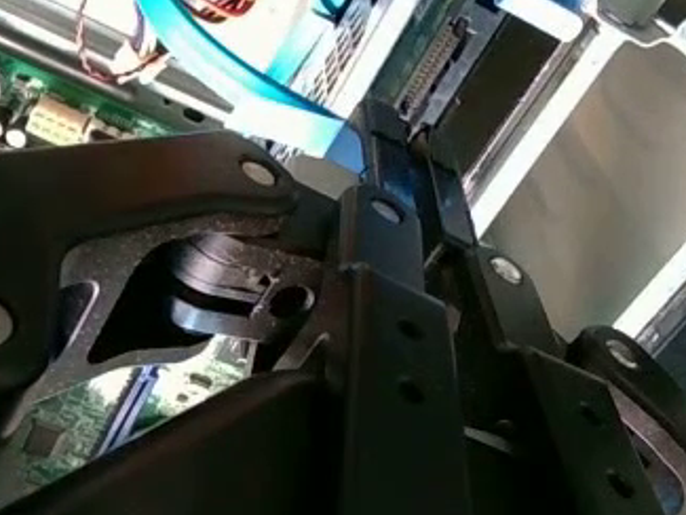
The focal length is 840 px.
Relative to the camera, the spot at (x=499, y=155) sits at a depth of 0.183 meters.
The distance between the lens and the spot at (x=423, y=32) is 0.171 meters.
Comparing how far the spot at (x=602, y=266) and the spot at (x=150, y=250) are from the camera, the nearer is the spot at (x=150, y=250).
